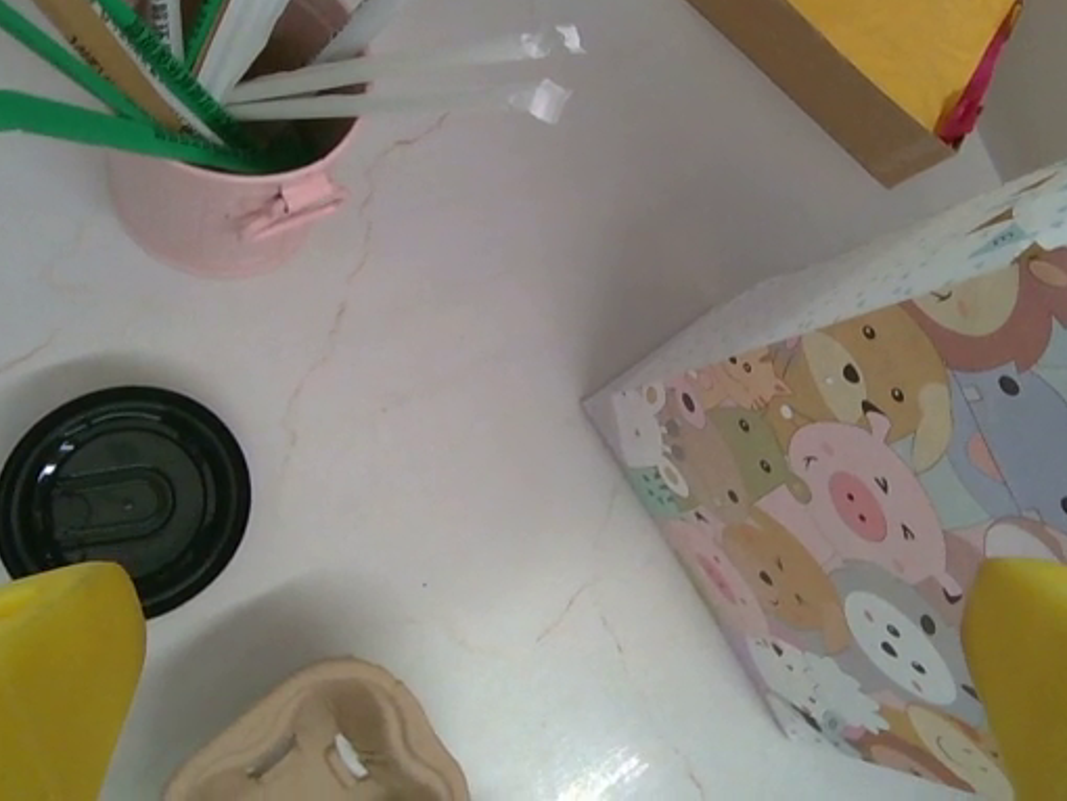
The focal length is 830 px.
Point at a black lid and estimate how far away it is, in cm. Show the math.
Pixel: (128, 475)
Opposite edges: (9, 459), (244, 529)
Apparent span = √((244 - 9)² + (529 - 459)²) = 245 px
Physical span ≈ 8.8 cm
Depth = focal length · physical span / apparent span = 830 · 8.8 / 245 = 29.8 cm
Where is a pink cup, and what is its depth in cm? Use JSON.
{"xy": [212, 224], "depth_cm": 31.3}
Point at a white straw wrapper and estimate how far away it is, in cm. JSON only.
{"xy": [528, 47], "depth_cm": 26.1}
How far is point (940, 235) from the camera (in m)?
0.285
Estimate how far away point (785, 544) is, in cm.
33.1
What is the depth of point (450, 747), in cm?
36.1
